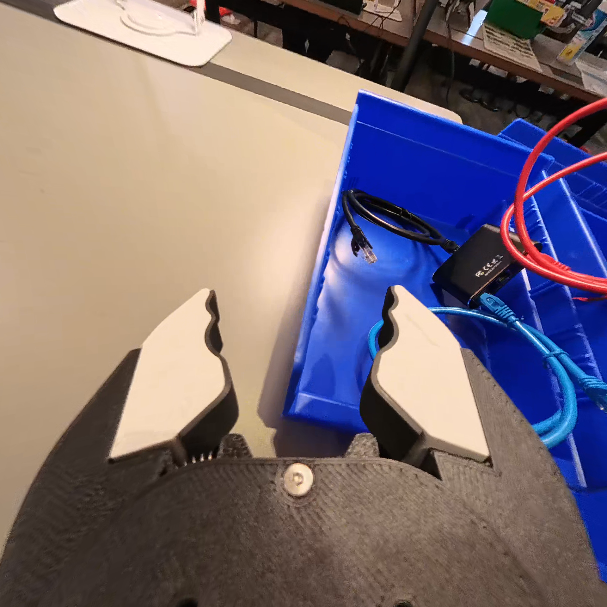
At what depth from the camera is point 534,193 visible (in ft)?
0.781

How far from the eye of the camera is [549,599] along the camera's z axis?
39 millimetres

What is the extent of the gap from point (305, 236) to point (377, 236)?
88mm

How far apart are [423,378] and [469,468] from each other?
0.081ft

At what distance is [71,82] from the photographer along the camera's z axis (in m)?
0.322

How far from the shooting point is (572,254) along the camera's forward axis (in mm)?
211

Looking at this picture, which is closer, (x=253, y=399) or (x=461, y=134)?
(x=253, y=399)

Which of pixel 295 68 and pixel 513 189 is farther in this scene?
pixel 295 68

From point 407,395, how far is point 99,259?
0.265 meters

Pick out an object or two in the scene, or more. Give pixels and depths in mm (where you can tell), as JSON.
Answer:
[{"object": "black cord", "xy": [387, 213]}, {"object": "table", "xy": [131, 180], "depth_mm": 270}, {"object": "red cord", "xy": [520, 210]}, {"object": "black switch", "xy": [482, 262], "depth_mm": 240}, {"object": "blue cord", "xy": [557, 365]}, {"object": "blue bin", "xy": [410, 154], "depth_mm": 281}]

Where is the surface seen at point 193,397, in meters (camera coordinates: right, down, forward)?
(-0.030, 0.026, 0.070)

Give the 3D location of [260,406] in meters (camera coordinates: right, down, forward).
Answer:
(-0.033, 0.079, 0.195)

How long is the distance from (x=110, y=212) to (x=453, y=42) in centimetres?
167.0

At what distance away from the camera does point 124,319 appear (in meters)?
0.204

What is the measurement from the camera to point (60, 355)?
0.603 ft

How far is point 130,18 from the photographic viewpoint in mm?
404

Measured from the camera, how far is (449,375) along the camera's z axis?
7.6 centimetres
